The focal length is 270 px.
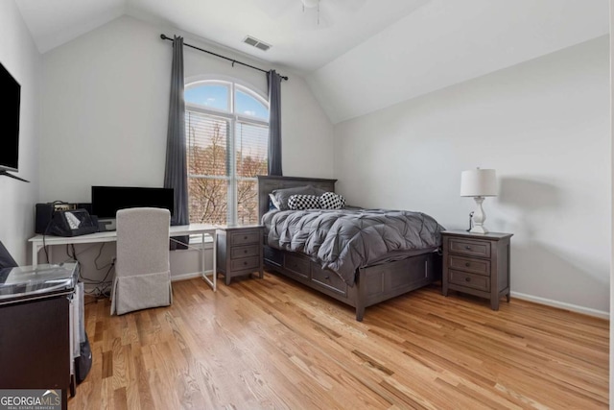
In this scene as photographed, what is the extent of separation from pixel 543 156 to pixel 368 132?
2327 mm

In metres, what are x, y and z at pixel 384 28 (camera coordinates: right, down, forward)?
(0.95, -2.16, 3.32)

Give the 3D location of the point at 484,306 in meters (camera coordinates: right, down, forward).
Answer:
(1.73, 0.99, 2.64)

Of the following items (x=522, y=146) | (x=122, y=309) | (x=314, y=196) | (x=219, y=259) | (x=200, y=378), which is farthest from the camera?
(x=314, y=196)

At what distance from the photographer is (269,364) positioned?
1710mm

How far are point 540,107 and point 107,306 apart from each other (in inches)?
185

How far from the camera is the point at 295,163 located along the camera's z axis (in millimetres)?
4652

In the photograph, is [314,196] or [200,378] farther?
[314,196]

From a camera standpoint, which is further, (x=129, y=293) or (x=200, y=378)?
(x=129, y=293)

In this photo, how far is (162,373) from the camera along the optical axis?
161 cm

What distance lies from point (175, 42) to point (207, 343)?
3423mm

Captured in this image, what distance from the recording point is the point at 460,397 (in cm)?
143

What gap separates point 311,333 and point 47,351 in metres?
1.53

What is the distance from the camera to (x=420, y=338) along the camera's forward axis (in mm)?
2039

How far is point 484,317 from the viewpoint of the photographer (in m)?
2.41

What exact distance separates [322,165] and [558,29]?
336 cm

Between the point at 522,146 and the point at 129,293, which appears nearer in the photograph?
the point at 129,293

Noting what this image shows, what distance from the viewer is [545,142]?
2.70 m

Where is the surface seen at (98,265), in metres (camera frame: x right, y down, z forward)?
(-2.27, 0.66, 2.94)

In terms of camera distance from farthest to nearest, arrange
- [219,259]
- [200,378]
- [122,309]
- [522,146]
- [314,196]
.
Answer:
1. [314,196]
2. [219,259]
3. [522,146]
4. [122,309]
5. [200,378]

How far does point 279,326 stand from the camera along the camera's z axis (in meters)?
2.21

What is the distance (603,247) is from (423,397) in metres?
2.32

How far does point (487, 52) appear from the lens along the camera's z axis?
9.69 feet
